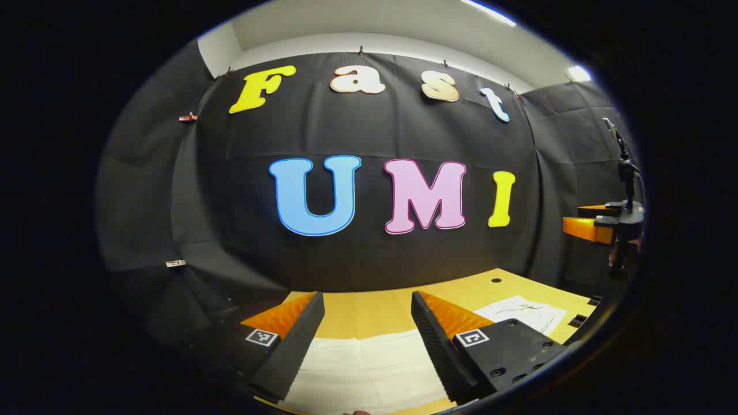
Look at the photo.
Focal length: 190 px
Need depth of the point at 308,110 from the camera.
Maybe 19.7 in.
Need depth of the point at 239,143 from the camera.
Maybe 19.1 in.
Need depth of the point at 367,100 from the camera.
Maybe 20.6 in.
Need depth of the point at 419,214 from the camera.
Maybe 23.8 in.
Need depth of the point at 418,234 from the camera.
Maybe 25.0 in.
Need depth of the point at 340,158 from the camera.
Maybe 21.2 in.
